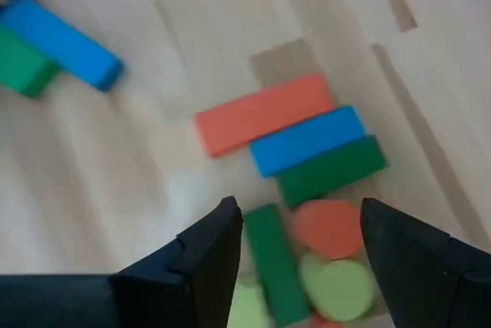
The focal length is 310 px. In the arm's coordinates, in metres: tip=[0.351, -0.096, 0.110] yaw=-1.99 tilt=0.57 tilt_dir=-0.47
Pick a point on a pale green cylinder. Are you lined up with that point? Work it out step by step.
Pale green cylinder: pixel (340, 290)
Where the gripper would land: (284, 221)
Offset right in the picture ~ 0.024 m
Offset up in the picture ~ -0.035 m
Picture right, in the arm's axes = (cos(yaw), sin(yaw)) = (cos(-1.99), sin(-1.99)) = (-0.407, -0.913)
Picture up, in the arm's axes = (-sin(yaw), cos(yaw)) = (0.913, -0.407)
Move = offset right * picture right + offset up * picture up = 0.024 * (-0.407, -0.913) + (-0.035) * (0.913, -0.407) = (-0.042, -0.008) m
Goal = tip + move = (0.351, -0.096) + (-0.042, -0.008) = (0.309, -0.104) m
Distance to move = sqrt((-0.042)**2 + (-0.008)**2) = 0.043 m
Lined up (within 0.02 m)? 0.043 >= 0.02, so no
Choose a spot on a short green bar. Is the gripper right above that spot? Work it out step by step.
Short green bar: pixel (274, 262)
Where the gripper would land: (284, 221)
Offset right in the picture ~ -0.007 m
Offset up in the picture ~ -0.026 m
Picture right, in the arm's axes = (cos(yaw), sin(yaw)) = (cos(-1.99), sin(-1.99)) = (-0.407, -0.913)
Picture up, in the arm's axes = (-sin(yaw), cos(yaw)) = (0.913, -0.407)
Move = offset right * picture right + offset up * picture up = -0.007 * (-0.407, -0.913) + (-0.026) * (0.913, -0.407) = (-0.021, 0.017) m
Goal = tip + move = (0.351, -0.096) + (-0.021, 0.017) = (0.330, -0.079) m
Distance to move = sqrt((-0.021)**2 + 0.017**2) = 0.027 m
Lined up (within 0.02 m)? 0.027 >= 0.02, so no
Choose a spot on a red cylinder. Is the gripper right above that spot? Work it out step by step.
Red cylinder: pixel (327, 227)
Where the gripper would land: (284, 221)
Offset right in the picture ~ 0.018 m
Offset up in the picture ~ -0.004 m
Picture right, in the arm's axes = (cos(yaw), sin(yaw)) = (cos(-1.99), sin(-1.99)) = (-0.407, -0.913)
Picture up, in the arm's axes = (-sin(yaw), cos(yaw)) = (0.913, -0.407)
Move = offset right * picture right + offset up * picture up = 0.018 * (-0.407, -0.913) + (-0.004) * (0.913, -0.407) = (-0.011, -0.015) m
Goal = tip + move = (0.351, -0.096) + (-0.011, -0.015) = (0.340, -0.111) m
Distance to move = sqrt((-0.011)**2 + (-0.015)**2) = 0.019 m
Lined up (within 0.02 m)? 0.019 < 0.02, so yes
